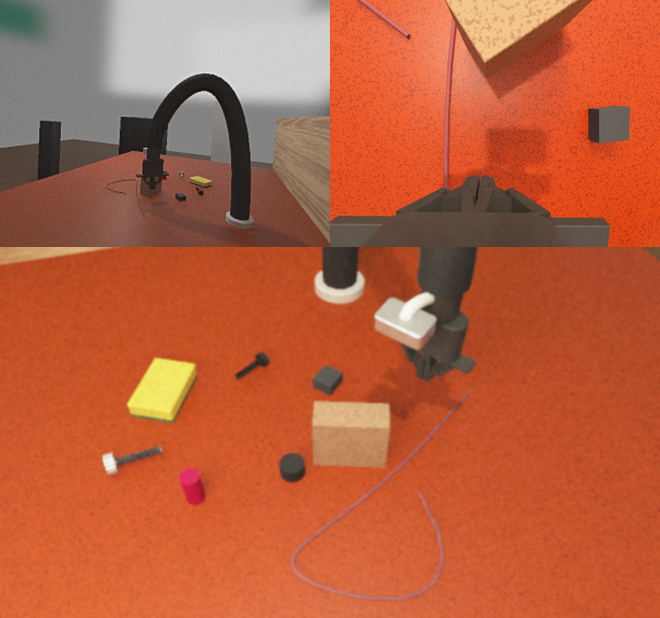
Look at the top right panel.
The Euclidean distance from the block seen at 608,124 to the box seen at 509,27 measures 149 millimetres.
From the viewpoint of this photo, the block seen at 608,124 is 175 millimetres away.
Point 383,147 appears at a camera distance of 190 millimetres.
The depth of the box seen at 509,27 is 96 millimetres.
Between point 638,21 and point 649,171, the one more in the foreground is point 638,21.
